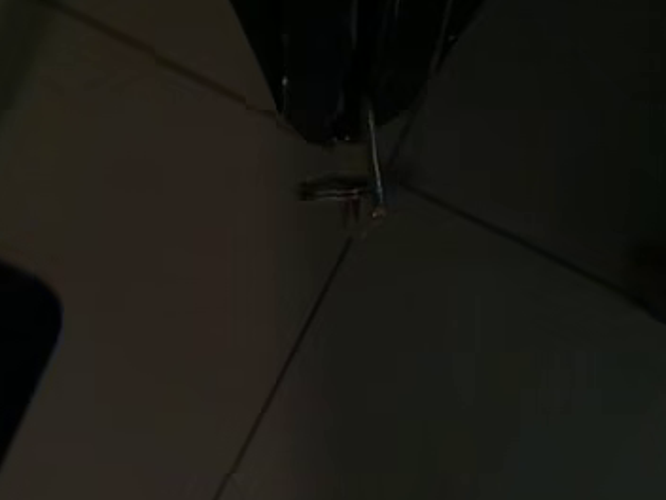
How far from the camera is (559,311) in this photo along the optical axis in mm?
752

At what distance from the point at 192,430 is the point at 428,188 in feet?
1.093

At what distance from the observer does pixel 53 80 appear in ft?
2.104

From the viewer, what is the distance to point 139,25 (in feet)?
2.089

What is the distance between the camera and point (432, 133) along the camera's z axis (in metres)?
0.694

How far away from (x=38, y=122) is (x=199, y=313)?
0.757 ft

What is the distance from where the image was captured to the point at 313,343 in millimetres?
739

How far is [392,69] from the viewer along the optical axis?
0.085 metres

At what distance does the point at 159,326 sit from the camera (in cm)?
71.4

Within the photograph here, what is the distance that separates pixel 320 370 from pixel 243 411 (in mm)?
88

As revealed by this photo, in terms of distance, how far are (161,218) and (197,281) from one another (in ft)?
0.226

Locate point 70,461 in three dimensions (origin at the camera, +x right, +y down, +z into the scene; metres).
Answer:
(-0.263, 0.211, 0.742)

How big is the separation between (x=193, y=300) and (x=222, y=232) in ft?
0.238

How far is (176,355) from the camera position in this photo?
72.5cm

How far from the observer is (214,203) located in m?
0.687

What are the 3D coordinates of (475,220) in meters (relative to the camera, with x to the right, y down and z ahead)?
(0.133, -0.028, 0.719)

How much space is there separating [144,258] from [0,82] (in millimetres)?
203

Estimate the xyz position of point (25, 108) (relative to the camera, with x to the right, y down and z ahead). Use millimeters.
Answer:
(-274, -126, 645)
